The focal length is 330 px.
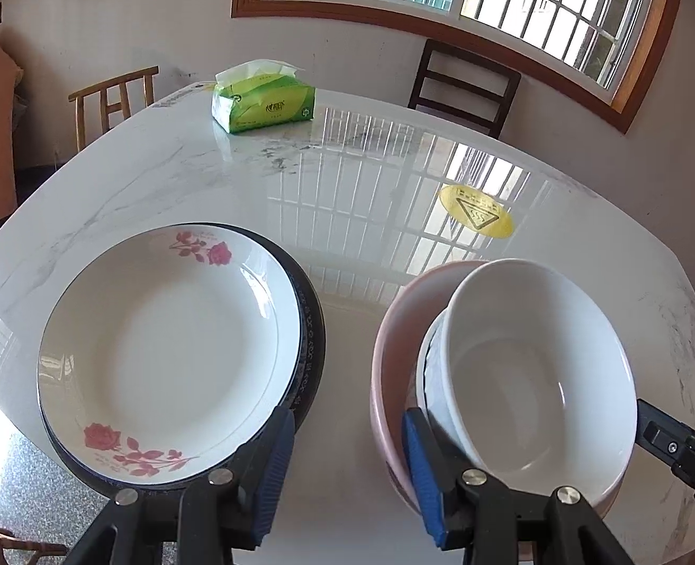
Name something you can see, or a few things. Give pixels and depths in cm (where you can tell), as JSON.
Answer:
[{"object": "green tissue pack", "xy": [263, 104], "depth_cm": 38.8}, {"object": "round yellow hot-surface sticker", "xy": [476, 217], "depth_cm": 34.8}, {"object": "wood-framed window", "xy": [485, 9]}, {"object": "white marble table", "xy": [182, 173], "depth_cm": 32.8}]

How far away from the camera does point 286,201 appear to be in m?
0.31

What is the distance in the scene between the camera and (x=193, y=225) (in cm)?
21.1

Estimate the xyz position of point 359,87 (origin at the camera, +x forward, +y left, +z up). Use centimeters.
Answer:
(101.6, -4.3, 70.7)

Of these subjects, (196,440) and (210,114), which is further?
(210,114)

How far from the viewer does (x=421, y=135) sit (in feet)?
1.59

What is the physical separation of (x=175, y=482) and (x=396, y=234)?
262 mm

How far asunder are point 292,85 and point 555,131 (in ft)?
3.47

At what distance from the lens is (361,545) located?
0.13 meters

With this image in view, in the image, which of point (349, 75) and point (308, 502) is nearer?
point (308, 502)

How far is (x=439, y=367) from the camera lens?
0.10 m

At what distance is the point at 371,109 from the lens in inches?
21.11

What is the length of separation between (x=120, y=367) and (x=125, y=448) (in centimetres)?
5.6

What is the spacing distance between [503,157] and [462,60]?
661 mm

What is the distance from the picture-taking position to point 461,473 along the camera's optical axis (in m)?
0.07

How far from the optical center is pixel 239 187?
0.32m

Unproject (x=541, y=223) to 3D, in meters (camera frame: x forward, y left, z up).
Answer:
(0.380, -0.261, 0.088)

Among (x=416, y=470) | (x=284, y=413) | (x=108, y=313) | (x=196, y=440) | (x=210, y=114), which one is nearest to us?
(x=416, y=470)
